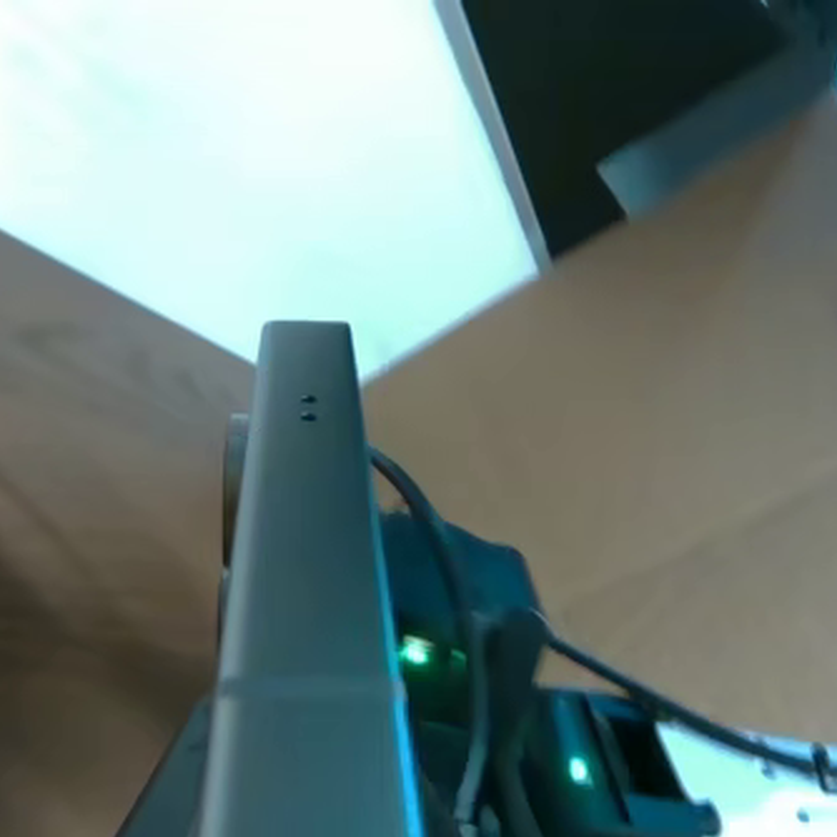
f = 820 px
### Compute the depth of the small green light at <417, 650> in camera coordinates. I need it in cm.
Roughly 23.0 cm.

### Quick one: is the small green light at <417, 650> leftward of the tool tip? (yes/no)
no

